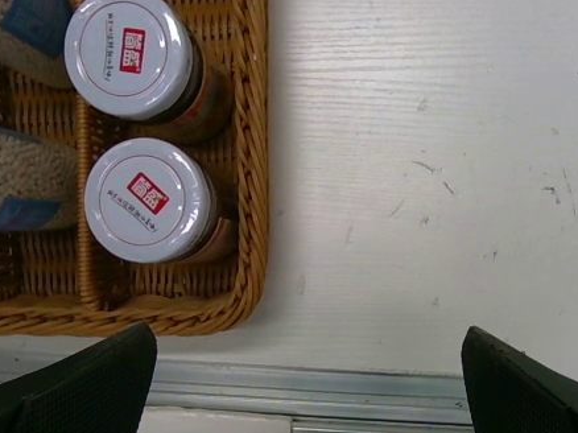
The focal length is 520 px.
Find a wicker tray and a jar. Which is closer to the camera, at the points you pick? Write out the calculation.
Wicker tray: at (40, 283), depth: about 36.2 cm
Jar: at (136, 62), depth: about 24.8 cm
Comparison: 24.8 < 36.2
Closer to the camera: jar
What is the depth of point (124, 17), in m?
0.246
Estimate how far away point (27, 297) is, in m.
0.353
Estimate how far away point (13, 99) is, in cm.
35.1
